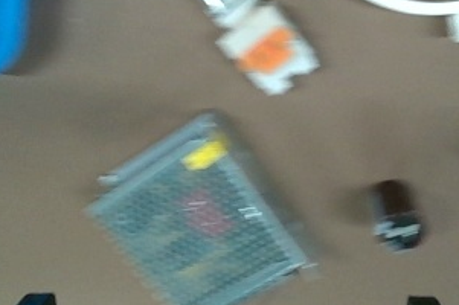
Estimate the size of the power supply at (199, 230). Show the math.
Physical size ≈ 12.0 cm
Edges: (144, 153), (248, 298)
Size in pixels = √((248 − 144)² + (298 − 153)²) = 178 px
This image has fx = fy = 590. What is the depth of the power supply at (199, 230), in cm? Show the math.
Depth = focal length × physical size / size in pixels = 590 × 12.0 / 178 = 39.8 cm
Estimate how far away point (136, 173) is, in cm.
38.5
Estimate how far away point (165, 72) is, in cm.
39.4
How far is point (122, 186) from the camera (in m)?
0.38
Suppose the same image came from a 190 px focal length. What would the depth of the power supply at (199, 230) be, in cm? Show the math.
Depth = focal length × physical size / size in pixels = 190 × 12.0 / 178 = 12.8 cm
